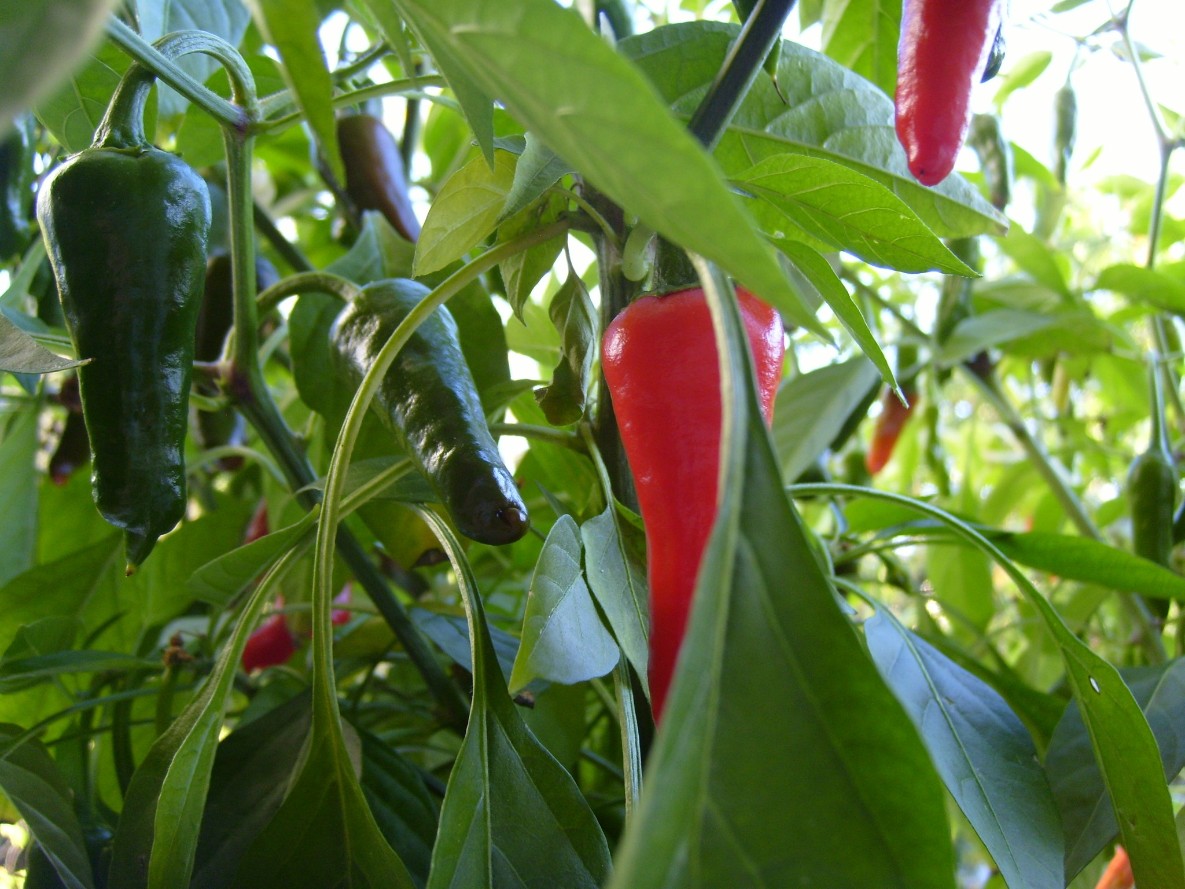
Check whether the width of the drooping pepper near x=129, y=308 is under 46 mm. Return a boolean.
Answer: True
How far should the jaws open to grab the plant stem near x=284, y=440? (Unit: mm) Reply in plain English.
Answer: About 5 mm, judging by the image.
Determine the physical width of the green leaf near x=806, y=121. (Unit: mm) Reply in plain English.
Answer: Maybe 46 mm.
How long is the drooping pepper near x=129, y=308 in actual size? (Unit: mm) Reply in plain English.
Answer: Around 81 mm long.
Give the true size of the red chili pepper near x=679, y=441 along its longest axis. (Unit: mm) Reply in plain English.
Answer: About 66 mm, I think.
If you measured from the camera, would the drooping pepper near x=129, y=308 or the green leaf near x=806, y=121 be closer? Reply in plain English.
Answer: Going with the drooping pepper.
